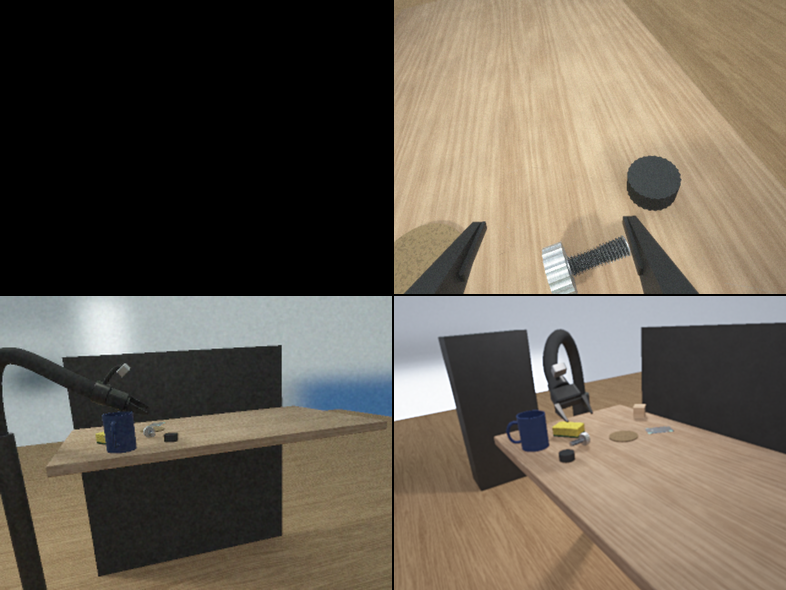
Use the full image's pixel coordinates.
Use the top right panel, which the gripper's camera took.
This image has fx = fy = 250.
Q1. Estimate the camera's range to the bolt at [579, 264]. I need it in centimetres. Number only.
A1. 17.8

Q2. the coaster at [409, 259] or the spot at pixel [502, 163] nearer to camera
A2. coaster at [409, 259]

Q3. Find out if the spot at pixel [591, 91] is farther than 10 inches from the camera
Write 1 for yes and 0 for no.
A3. 1

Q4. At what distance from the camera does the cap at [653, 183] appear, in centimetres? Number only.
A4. 21.7

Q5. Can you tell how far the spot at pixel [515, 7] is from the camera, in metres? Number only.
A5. 0.562

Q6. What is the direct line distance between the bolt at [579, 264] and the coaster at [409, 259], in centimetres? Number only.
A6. 16.0

